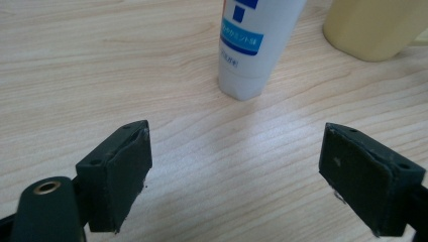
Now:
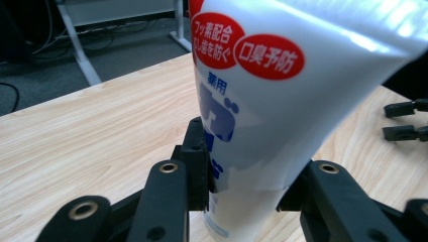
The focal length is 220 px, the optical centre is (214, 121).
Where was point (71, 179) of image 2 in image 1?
out of view
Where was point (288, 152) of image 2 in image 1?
moved
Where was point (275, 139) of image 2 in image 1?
moved
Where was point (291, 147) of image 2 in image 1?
moved
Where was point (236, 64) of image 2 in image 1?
moved
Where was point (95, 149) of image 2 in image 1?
out of view
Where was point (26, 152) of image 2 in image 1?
out of view
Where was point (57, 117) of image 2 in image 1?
out of view
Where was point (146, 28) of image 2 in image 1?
out of view
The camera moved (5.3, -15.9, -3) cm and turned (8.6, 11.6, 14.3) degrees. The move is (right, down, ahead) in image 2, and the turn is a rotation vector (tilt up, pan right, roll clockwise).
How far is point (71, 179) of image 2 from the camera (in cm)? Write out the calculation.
In image 1: out of view, so can't triangulate
Depth ≈ 26.7 cm
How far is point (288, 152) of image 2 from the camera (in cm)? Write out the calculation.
In image 1: it moved, so can't triangulate
Depth ≈ 6.0 cm
